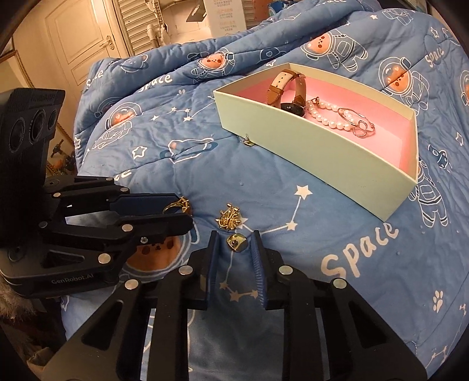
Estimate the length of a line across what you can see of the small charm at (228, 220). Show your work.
Real size ≈ 1.9 cm
Opposite edges: (224, 228), (236, 207)
Size in the image = sqrt((236 - 224)^2 + (228 - 207)^2) = 24 px
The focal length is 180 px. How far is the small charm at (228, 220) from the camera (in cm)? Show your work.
Distance from the camera = focal length * real size / size in the image = 180 * 1.9 / 24 = 14.2 cm
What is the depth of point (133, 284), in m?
0.06
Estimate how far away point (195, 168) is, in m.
0.17
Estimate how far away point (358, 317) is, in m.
0.04
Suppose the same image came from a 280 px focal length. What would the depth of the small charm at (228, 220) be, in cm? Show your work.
Distance from the camera = focal length * real size / size in the image = 280 * 1.9 / 24 = 22.2 cm
